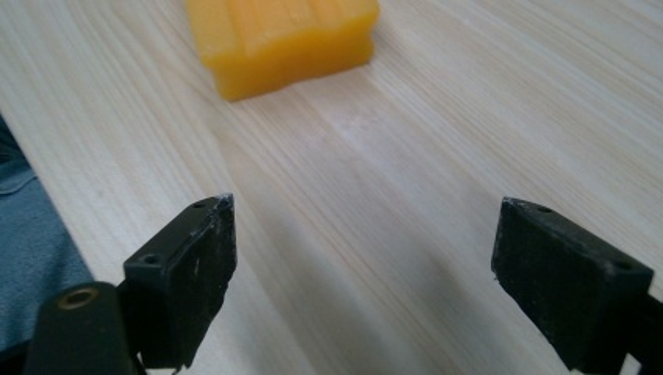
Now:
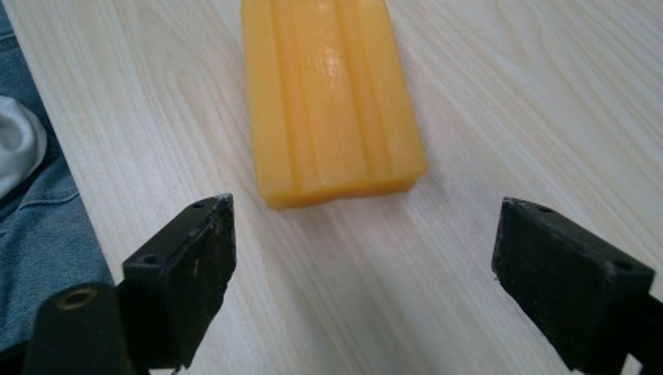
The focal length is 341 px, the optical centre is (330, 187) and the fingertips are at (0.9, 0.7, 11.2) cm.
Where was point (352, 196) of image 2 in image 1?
[310, 73]
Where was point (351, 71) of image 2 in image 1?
out of view
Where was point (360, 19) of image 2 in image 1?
out of view
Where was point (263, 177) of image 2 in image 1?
[202, 36]
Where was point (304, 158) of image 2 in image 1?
[245, 18]
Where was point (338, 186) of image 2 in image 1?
[287, 39]
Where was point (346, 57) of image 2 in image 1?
out of view
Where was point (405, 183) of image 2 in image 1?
[362, 44]
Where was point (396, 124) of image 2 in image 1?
out of view
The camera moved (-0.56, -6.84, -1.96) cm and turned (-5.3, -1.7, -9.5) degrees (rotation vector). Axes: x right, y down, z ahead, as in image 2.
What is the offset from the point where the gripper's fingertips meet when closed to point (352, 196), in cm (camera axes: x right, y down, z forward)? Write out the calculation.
In image 1: (310, 73)
Lens distortion: small
Without the rotation = (310, 73) rotated by (5.3, 1.7, 9.5) degrees = (342, 36)
Shift in y = 36 - 196 = -160 px
Pixels from centre = 36 - 187 = -151 px
Depth = (focal length * move down - pixels from centre * move ahead) / shift = (341 * (-6.84) - (-151) * (-1.96)) / (-160) = (-2332.44 - 295.96) / (-160) = -2628.4 / (-160) = 16.4 cm
Right of the camera = (x - centre x) * depth / focal length = (352 - 330) * 16.4 / 341 = 1.1 cm
Down from the camera = (y - centre y) * depth / focal length = (196 - 187) * 16.4 / 341 = 0.4 cm
From the fingertips = (right, down, depth) - fingertips = (1.1, 0.4, 16.4) - (0.9, 0.7, 11.2) = (0.2, -0.3, 5.2) cm
Is that point where the fingertips would close? no
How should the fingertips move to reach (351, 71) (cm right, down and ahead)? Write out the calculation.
In image 1: out of view, so can't triangulate
Depth: about 15.4 cm
Right of the camera = (x - centre x) * depth / focal length = (351 - 330) * 15.4 / 341 = 0.9 cm
Down from the camera = (y - centre y) * depth / focal length = (71 - 187) * 15.4 / 341 = -5.2 cm
From the fingertips = (right, down, depth) - fingertips = (0.9, -5.2, 15.4) - (0.9, 0.7, 11.2) = (0.0, -5.9, 4.2) cm
Is that point where the fingertips would close? no
